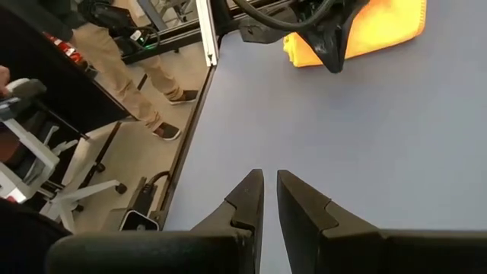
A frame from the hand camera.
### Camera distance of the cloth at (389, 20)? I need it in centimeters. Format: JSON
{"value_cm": 29.4}

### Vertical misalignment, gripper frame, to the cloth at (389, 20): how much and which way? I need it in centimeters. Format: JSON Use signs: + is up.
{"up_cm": 8.5}

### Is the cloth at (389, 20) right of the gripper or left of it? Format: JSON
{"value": "right"}

